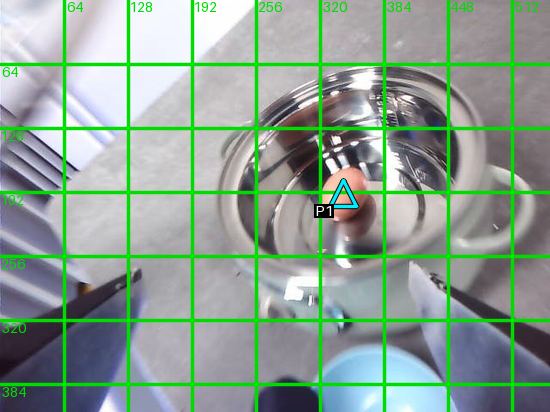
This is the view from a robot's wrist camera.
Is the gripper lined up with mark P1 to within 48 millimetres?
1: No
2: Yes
1
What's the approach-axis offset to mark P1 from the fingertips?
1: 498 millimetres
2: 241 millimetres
2
